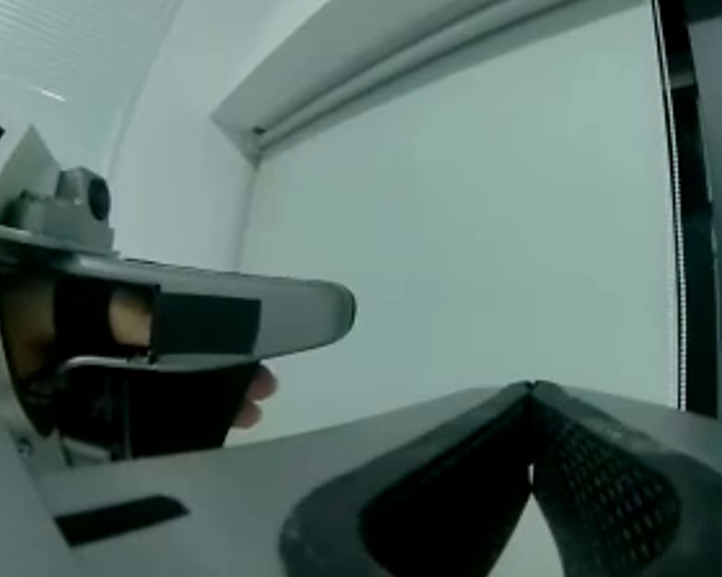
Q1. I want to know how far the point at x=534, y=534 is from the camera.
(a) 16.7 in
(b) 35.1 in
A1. (a) 16.7 in

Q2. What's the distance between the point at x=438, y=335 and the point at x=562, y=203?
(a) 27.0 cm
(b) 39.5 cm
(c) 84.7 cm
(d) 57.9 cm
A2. (a) 27.0 cm

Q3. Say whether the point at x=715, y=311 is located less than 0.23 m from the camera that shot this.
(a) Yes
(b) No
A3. (b) No

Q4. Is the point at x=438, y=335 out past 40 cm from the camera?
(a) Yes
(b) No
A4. (a) Yes

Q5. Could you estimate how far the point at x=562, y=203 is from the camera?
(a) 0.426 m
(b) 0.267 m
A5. (a) 0.426 m

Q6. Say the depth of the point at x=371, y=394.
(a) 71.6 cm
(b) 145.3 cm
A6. (a) 71.6 cm

